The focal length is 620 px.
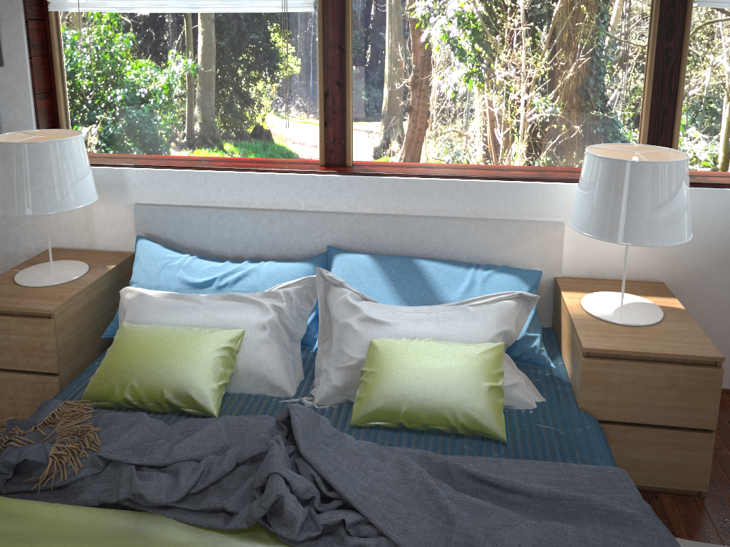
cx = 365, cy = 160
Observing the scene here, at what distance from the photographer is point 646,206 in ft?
6.61

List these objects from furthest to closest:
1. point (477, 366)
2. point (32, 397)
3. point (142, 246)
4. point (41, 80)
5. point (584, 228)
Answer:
point (41, 80), point (142, 246), point (32, 397), point (584, 228), point (477, 366)

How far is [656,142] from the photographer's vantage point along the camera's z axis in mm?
2572

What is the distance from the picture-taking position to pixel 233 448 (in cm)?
164

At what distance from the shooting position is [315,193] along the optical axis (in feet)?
8.83

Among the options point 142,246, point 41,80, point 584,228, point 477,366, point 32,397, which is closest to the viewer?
point 477,366

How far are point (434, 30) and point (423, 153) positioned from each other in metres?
0.53

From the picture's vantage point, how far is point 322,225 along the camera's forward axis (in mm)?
2678

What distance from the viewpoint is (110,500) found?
5.06 ft

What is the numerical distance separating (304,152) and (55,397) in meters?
1.34

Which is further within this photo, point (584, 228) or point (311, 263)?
point (311, 263)

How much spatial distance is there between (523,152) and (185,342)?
5.08 ft

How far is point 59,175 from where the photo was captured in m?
2.39

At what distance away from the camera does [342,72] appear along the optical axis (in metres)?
2.70

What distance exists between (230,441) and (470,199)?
1.37 metres

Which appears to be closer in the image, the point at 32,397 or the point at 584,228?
the point at 584,228

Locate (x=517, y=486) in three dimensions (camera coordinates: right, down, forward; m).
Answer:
(0.36, 0.78, 1.49)

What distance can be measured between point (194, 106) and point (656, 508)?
2354 mm

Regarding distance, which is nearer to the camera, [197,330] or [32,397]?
[197,330]

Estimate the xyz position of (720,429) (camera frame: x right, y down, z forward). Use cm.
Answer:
(138, 104, 241)

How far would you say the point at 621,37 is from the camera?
252 cm

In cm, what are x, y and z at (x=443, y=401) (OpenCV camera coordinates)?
(24, 72, 187)

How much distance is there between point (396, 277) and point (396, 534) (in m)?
1.18
